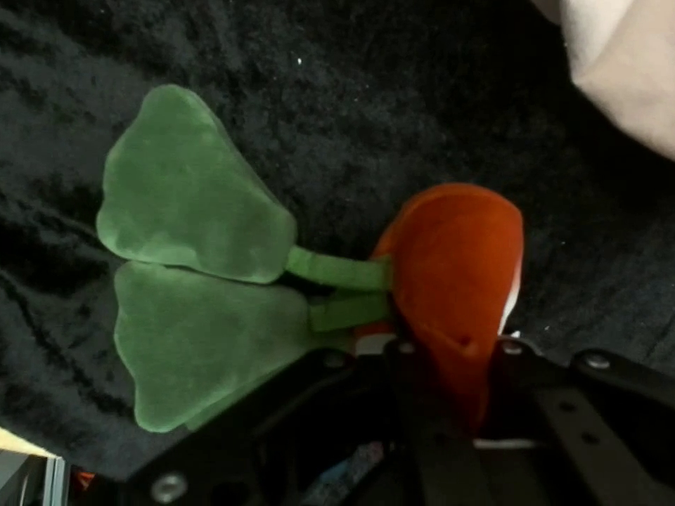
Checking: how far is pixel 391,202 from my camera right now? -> Looks like 20.7 cm.
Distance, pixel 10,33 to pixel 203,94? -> Roughly 7.0 cm in a straight line.
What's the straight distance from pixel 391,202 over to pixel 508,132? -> I get 5.2 cm.
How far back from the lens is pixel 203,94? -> Its depth is about 19.4 cm.
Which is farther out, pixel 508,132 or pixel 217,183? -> Pixel 508,132 is the farther one.
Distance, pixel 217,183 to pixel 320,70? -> About 6.0 cm apart.
